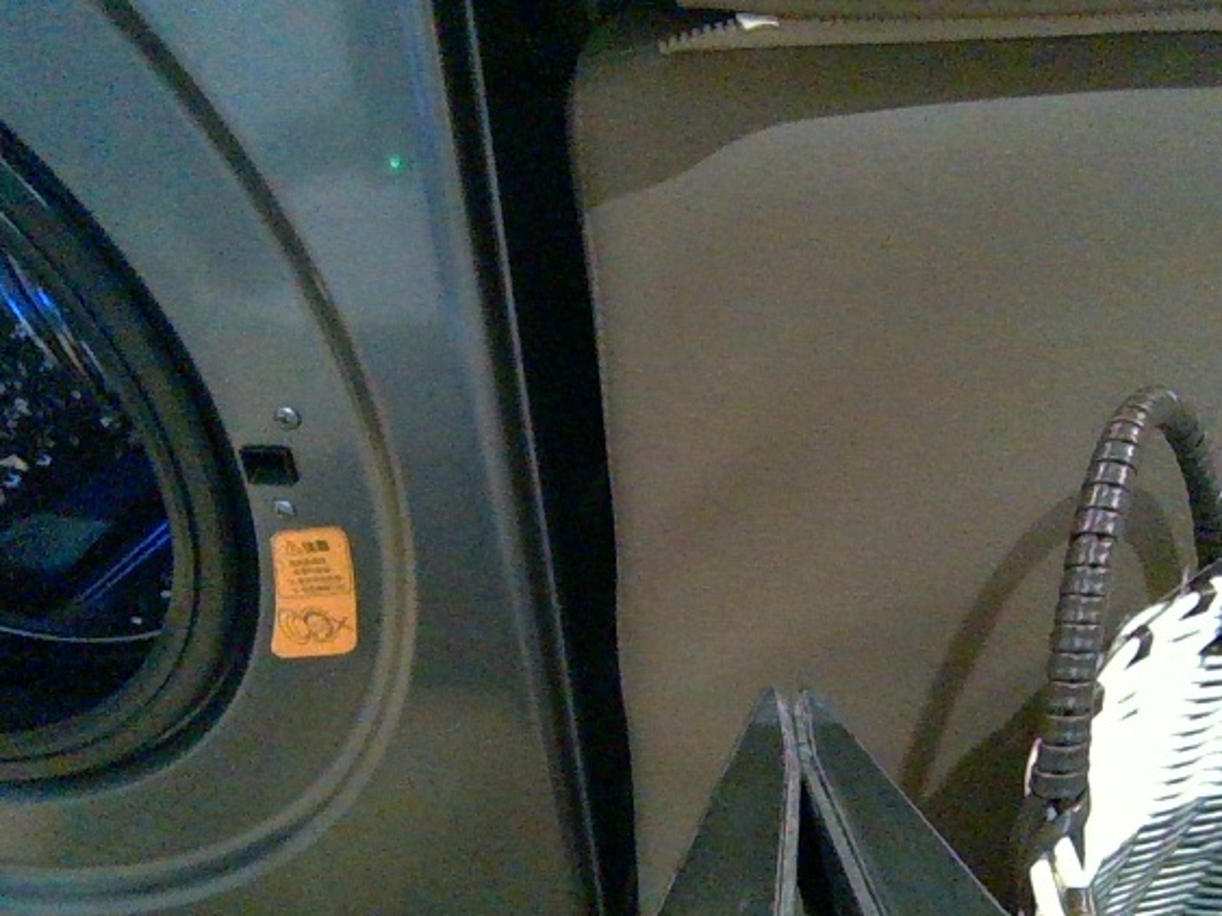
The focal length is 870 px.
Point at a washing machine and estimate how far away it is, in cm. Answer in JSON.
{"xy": [296, 747], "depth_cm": 36.1}
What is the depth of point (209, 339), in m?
0.274
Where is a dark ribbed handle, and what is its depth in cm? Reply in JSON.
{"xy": [1108, 493], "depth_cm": 19.0}
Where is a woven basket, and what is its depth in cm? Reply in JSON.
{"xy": [1212, 715], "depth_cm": 31.1}
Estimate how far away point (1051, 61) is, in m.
0.228
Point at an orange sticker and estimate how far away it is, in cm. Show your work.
Location: (315, 589)
Edges: (276, 592), (354, 592)
Size in pixels = 354 - 276 = 78 px
Physical size ≈ 3.1 cm
Depth = focal length × physical size / size in pixels = 870 × 3.1 / 78 = 34.6 cm
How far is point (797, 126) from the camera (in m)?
0.242
